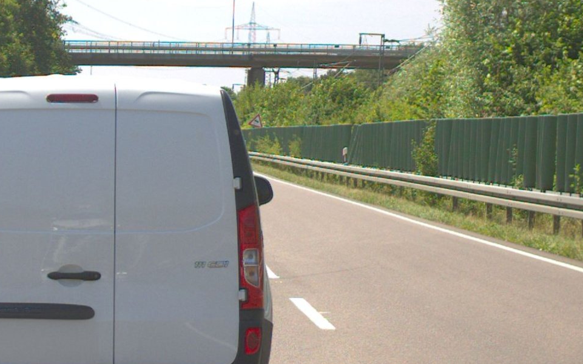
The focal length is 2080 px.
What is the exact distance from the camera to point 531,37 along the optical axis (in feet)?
166

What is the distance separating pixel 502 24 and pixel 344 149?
56.5 feet

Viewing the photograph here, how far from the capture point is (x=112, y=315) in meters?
9.12

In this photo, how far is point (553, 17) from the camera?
50833 mm

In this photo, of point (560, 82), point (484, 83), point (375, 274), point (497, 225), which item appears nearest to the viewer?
point (375, 274)

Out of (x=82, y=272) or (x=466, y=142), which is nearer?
(x=82, y=272)

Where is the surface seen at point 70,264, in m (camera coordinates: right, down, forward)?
(-0.97, 0.36, 9.09)

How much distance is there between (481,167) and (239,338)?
32.5 meters

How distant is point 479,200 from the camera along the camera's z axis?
1671 inches

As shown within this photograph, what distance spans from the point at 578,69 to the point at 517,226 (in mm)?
12605

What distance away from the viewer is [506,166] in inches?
1525

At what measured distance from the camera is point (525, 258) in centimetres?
2649

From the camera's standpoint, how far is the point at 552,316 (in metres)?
18.1

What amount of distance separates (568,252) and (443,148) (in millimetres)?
16880

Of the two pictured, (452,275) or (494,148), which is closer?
(452,275)

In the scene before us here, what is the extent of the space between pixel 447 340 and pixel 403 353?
117 centimetres

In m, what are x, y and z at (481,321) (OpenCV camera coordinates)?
(1.56, 1.14, 17.19)

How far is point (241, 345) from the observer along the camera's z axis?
9179mm

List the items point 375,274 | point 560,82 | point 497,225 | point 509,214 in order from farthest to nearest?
point 560,82
point 509,214
point 497,225
point 375,274

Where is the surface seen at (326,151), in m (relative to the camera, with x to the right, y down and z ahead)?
(1.28, -1.10, 75.60)

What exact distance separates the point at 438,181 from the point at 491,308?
26467mm

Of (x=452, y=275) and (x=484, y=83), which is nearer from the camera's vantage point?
(x=452, y=275)

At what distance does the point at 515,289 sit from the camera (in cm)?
2099
